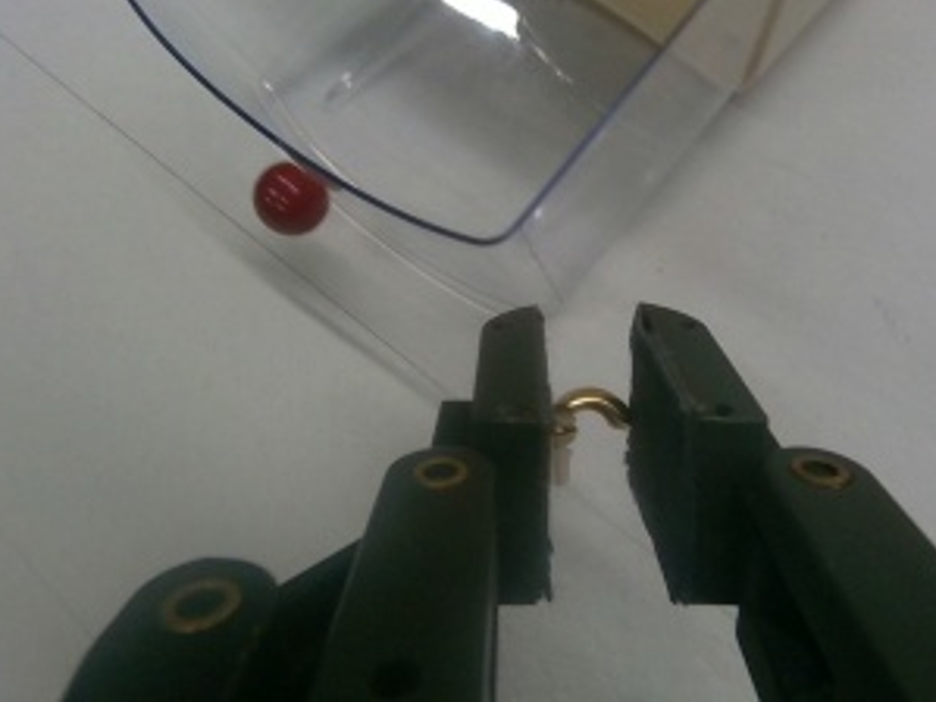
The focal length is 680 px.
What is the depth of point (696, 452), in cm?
7.4
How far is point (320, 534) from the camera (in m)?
0.157
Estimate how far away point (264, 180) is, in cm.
15.5
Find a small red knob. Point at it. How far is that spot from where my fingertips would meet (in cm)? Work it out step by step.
Where the fingertips would meet: at (581, 364), depth ≈ 11.2 cm
Small red knob: at (292, 192), depth ≈ 15.4 cm
Forward = object depth − fingertip depth = 15.4 − 11.2 = 4.2 cm
Right of the fingertips ≈ -6.2 cm
Down from the fingertips ≈ -3.7 cm
Total distance = √(forward² + right² + down²) = √(4.2² + (-6.2)² + (-3.7)²) = 8.4 cm
